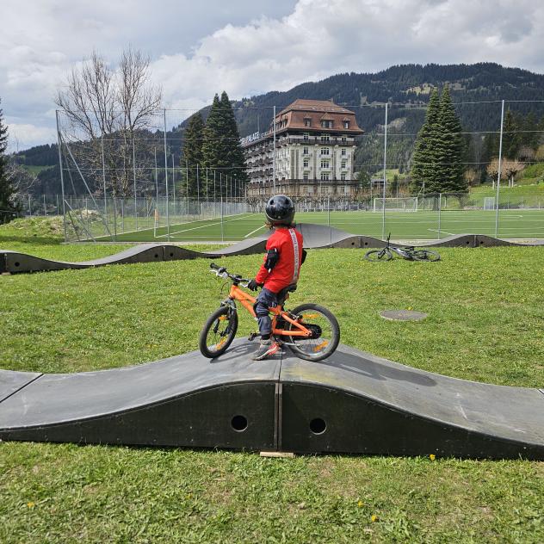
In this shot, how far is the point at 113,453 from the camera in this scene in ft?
12.6

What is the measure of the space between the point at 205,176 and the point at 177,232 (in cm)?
1467

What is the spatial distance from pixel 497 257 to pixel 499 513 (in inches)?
549

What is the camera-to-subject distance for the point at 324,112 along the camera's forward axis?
40.4m

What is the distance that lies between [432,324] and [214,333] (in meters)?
4.37

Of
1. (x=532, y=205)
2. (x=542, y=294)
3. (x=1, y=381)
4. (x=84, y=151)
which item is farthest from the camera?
(x=532, y=205)

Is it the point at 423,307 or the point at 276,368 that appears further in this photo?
the point at 423,307

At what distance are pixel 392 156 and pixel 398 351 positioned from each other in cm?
2722

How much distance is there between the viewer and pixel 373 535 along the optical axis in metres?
2.91

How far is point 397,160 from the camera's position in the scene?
3675 cm

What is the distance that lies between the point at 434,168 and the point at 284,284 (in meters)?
41.5

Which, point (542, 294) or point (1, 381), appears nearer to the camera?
point (1, 381)

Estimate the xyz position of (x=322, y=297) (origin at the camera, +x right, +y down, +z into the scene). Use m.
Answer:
(1.03, 0.52, 9.98)

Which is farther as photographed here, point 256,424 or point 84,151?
point 84,151

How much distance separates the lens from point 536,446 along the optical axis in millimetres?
3732

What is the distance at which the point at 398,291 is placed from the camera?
34.8 ft

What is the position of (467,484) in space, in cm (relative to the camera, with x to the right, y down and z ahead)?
(139, 151, 346)

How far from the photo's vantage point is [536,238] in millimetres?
24438

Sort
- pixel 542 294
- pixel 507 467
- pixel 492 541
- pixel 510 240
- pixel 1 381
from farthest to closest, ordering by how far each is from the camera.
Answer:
pixel 510 240, pixel 542 294, pixel 1 381, pixel 507 467, pixel 492 541

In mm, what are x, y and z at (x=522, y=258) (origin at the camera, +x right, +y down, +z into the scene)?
(7928, -423, 15438)

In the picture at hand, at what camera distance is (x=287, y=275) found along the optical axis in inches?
181

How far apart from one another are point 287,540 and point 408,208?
50003 millimetres

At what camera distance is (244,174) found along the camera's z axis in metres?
38.8
